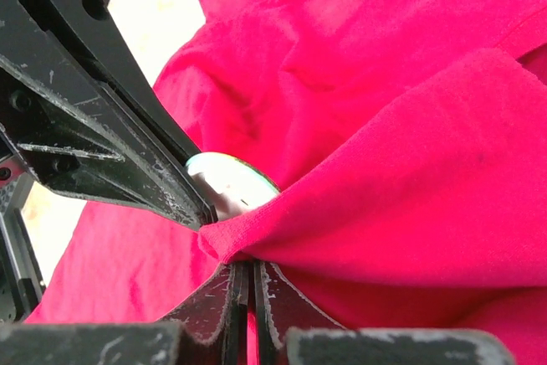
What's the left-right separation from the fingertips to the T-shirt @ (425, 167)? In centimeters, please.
6.4 cm right

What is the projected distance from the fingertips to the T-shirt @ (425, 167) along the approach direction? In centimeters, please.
1.4 cm

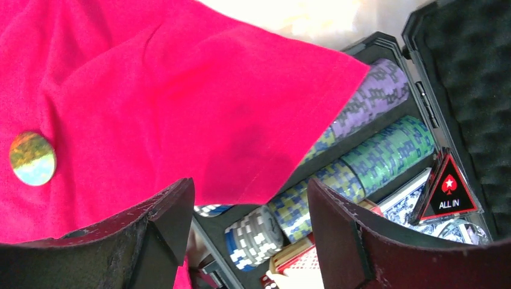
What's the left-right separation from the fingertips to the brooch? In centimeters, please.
17.5 cm left

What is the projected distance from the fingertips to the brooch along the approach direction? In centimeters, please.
4.6 cm

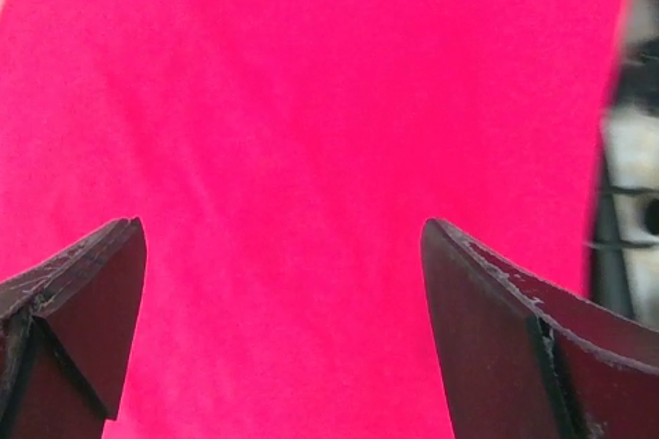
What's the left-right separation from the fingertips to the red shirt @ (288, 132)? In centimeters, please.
0.1 cm right

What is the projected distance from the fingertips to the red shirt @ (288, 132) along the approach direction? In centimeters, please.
16.3 cm

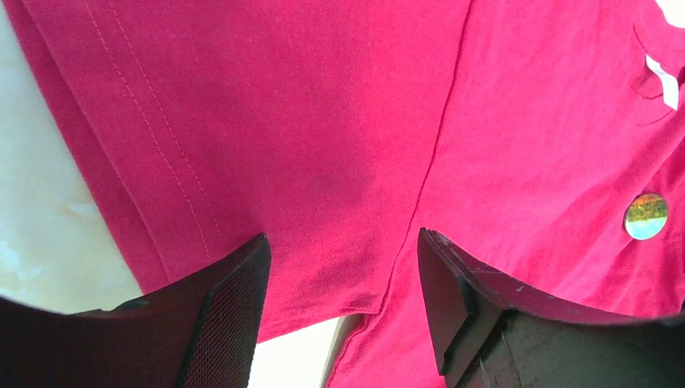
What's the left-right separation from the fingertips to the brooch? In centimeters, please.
26.7 cm right

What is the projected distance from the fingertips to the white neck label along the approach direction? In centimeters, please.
15.2 cm

